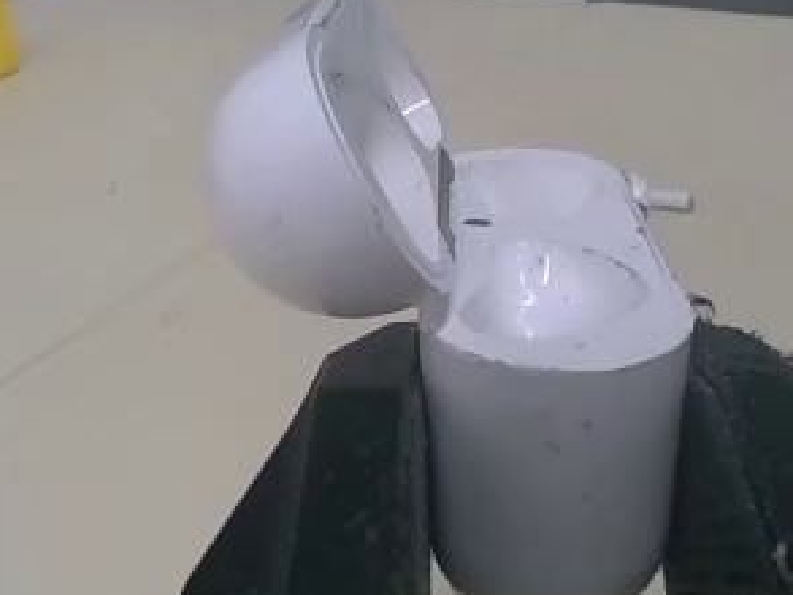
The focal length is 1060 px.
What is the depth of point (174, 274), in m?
0.373
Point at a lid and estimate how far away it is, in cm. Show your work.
Location: (328, 158)
Opposite edges: (273, 51), (393, 308)
Apparent span = sqrt((393 - 273)**2 + (308 - 51)**2) = 284 px
Real span ~ 2.2 cm
Depth = focal length * real span / apparent span = 1060 * 2.2 / 284 = 8.2 cm
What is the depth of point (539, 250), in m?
0.084
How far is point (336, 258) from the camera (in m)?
0.080
